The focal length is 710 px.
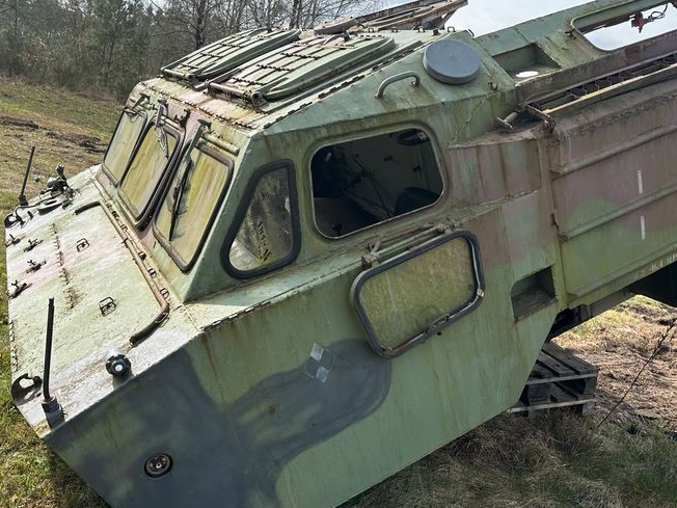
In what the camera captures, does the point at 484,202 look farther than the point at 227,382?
Yes

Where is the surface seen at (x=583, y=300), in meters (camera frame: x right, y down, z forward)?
(1.49, 0.28, 4.23)

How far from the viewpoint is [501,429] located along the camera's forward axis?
519cm

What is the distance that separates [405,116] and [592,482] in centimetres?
282

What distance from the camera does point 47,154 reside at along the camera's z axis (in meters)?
13.4

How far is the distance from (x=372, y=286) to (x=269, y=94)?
1.21 metres

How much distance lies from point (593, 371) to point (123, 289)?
11.0ft

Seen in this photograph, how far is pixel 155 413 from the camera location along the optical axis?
317cm

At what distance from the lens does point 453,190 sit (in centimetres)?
379

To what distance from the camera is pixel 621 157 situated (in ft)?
13.9

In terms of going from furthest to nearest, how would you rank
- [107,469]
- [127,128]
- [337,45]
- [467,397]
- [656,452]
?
[127,128] → [656,452] → [337,45] → [467,397] → [107,469]

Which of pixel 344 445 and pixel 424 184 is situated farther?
pixel 424 184

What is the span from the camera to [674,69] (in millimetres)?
4387

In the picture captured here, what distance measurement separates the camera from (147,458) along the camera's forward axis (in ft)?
10.5

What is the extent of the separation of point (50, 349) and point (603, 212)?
3.12m

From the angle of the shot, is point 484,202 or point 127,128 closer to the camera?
point 484,202

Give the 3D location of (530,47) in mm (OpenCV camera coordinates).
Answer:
(1271, -1371, 4573)

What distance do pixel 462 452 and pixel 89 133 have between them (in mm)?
14235

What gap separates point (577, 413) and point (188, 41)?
67.6 ft

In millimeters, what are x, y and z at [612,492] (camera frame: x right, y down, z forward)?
(1820, 1586, 4673)

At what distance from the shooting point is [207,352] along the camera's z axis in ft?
10.4

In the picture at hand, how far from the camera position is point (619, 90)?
425 cm

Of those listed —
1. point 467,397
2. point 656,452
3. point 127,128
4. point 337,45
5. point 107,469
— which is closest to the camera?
point 107,469
